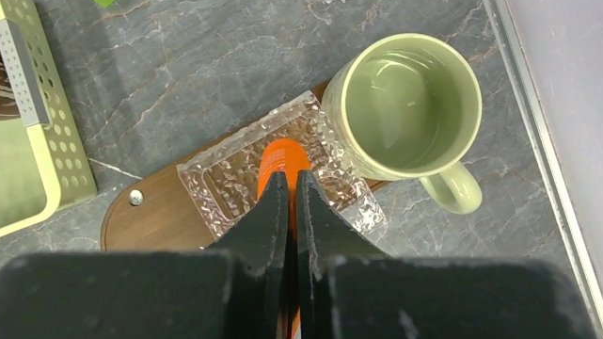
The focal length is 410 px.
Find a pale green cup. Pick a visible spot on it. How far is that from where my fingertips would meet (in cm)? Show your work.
Where the fingertips would meet: pixel (293, 178), depth ≈ 15.0 cm
Pale green cup: pixel (401, 98), depth ≈ 34.4 cm
Forward = object depth − fingertip depth = 34.4 − 15.0 = 19.4 cm
Right of the fingertips ≈ 8.9 cm
Down from the fingertips ≈ -4.5 cm
Straight-line distance = √(forward² + right² + down²) = √(19.4² + 8.9² + (-4.5)²) = 21.8 cm
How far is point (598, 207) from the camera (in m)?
0.381
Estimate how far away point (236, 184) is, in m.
0.263
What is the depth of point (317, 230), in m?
0.089
